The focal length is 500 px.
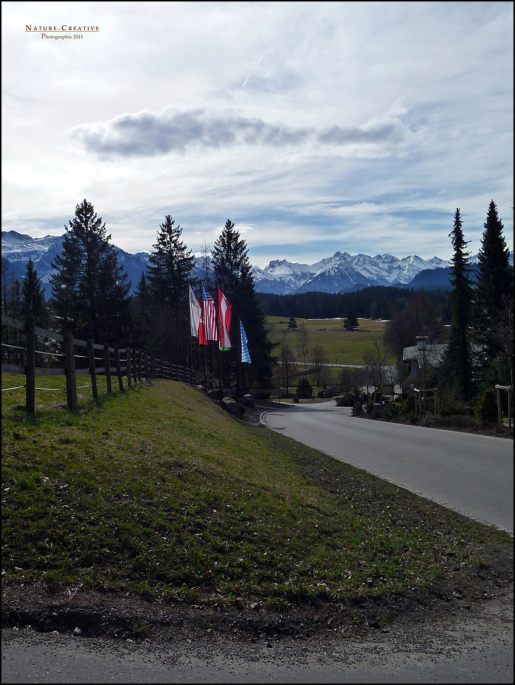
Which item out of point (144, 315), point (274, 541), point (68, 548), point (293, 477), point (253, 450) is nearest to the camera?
point (68, 548)

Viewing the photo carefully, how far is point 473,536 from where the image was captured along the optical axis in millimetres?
6504

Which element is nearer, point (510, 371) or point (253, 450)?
point (253, 450)

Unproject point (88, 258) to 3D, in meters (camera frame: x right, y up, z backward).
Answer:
(-14.21, 7.06, -41.81)

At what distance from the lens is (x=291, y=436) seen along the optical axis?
66.8ft

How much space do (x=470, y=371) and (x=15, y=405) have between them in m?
38.2

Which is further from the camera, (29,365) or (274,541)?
(29,365)

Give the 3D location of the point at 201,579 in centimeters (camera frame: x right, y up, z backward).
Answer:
(-49, -208, -436)

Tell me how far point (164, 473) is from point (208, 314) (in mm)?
21170

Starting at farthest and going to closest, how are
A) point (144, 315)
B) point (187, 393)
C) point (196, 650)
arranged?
1. point (144, 315)
2. point (187, 393)
3. point (196, 650)

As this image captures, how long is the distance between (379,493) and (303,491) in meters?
1.91

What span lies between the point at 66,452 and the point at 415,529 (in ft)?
15.7

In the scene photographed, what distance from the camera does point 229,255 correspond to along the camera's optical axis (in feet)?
191

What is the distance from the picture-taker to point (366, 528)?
661 centimetres

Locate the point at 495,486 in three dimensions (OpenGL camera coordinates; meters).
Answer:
(4.38, -2.65, -9.17)

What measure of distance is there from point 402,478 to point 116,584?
306 inches

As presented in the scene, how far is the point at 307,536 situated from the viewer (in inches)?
223

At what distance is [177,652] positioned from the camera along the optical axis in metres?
3.52

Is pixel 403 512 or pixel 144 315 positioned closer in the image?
pixel 403 512

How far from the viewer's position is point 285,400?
2618 inches

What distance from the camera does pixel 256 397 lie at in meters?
58.9

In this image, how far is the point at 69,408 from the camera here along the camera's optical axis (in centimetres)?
955

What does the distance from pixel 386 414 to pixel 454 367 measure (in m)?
15.0
